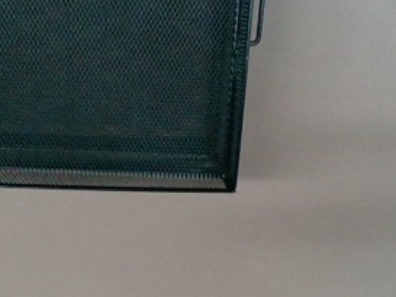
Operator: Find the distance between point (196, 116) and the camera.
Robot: 50.8 cm
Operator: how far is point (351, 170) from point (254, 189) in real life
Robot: 10.1 cm
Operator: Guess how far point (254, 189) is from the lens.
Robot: 58.2 cm
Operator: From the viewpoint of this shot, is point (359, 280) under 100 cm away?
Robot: yep
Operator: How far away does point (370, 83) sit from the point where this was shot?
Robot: 56.5 cm
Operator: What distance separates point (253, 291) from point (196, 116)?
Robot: 22.2 cm
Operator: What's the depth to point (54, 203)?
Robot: 56.3 cm
